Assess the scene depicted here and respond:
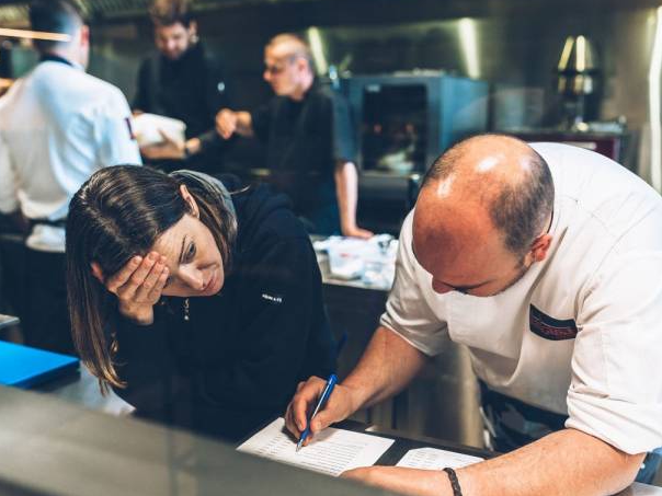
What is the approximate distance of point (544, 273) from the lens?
1.12 m

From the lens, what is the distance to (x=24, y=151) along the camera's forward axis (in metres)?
1.77

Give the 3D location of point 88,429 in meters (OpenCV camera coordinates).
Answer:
(-0.14, 0.10, 0.41)

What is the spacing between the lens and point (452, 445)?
41.1 inches

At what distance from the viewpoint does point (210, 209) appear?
3.77 feet

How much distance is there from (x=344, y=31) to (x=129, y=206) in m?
3.13

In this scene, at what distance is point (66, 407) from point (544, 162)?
75 cm

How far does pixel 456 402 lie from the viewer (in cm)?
203

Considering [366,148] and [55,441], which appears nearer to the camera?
[55,441]

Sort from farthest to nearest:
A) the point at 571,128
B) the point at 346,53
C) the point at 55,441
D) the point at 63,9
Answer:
the point at 346,53, the point at 571,128, the point at 63,9, the point at 55,441

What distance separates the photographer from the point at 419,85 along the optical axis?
3.29m

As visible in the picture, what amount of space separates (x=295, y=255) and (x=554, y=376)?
0.48 m

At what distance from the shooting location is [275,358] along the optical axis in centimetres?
118

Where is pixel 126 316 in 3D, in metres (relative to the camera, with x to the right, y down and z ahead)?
(-0.32, 0.11, 1.12)

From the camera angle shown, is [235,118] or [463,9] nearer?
[235,118]

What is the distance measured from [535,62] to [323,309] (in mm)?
2554

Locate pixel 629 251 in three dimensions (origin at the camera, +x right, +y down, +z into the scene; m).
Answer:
(0.42, 0.00, 1.02)

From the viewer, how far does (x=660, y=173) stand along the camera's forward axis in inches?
126

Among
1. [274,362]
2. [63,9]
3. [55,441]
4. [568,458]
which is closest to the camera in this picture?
[55,441]

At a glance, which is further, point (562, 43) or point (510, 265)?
point (562, 43)

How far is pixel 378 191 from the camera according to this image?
326 cm

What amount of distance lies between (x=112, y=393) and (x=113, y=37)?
131 inches

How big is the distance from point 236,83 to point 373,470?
3512mm
